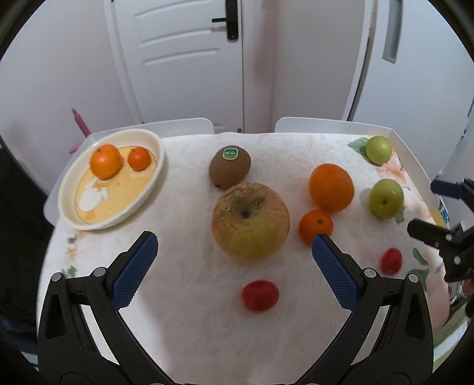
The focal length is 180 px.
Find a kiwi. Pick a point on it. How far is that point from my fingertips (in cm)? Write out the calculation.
Where the fingertips would meet: at (235, 229), depth ≈ 13.1 cm
Kiwi: at (230, 166), depth ≈ 21.2 cm
Ahead = object depth - fingertip depth = 21.2 - 13.1 = 8.1 cm
Right of the fingertips ≈ -0.7 cm
Down from the fingertips ≈ -5.2 cm
Straight-line distance = sqrt(ahead^2 + right^2 + down^2) = sqrt(8.1^2 + (-0.7)^2 + (-5.2)^2) = 9.7 cm
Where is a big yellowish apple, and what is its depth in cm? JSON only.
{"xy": [250, 221], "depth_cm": 13.8}
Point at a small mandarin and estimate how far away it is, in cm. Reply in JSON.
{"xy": [139, 158], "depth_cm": 23.4}
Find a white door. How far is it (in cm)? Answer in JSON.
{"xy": [184, 59], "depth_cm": 86.2}
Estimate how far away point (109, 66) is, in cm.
73.2
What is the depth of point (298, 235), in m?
0.185
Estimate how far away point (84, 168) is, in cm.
24.4
